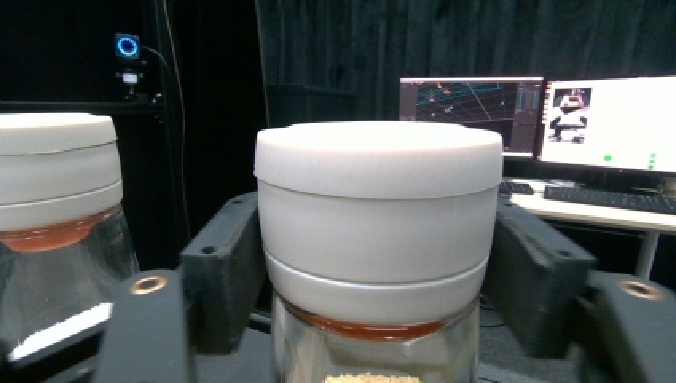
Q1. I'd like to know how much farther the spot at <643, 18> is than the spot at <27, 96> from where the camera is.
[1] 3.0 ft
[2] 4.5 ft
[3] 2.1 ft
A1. 1

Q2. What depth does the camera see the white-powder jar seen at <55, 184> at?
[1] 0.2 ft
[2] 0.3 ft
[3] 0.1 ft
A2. 2

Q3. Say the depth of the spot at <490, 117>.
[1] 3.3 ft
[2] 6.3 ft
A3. 2

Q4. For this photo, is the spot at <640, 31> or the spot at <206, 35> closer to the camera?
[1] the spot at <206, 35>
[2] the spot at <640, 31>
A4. 1

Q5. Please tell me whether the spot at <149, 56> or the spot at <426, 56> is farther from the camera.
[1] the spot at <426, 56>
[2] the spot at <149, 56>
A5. 1

